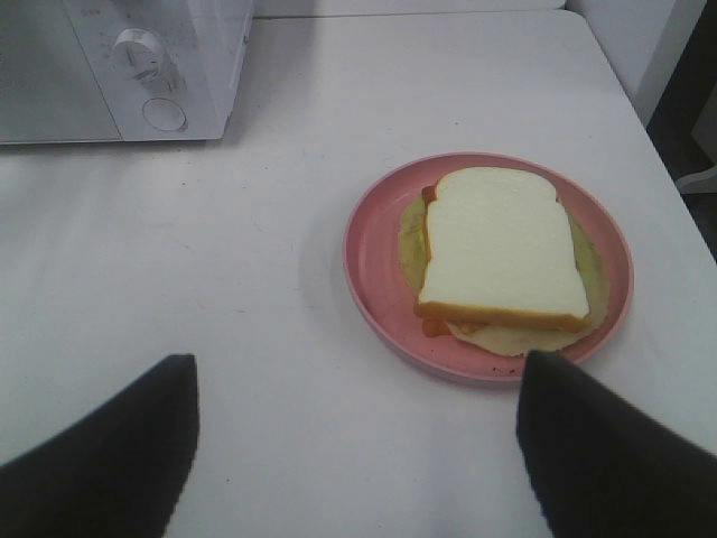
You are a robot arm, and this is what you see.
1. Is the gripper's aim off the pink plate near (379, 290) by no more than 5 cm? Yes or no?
no
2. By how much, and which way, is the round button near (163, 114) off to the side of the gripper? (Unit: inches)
6.5 in to the left
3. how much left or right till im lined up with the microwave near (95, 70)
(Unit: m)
0.207 m to the left
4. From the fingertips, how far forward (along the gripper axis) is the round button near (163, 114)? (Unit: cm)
40.9 cm
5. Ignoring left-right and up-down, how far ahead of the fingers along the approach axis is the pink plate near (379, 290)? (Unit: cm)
27.6 cm
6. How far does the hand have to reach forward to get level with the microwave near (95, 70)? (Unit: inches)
15.2 in
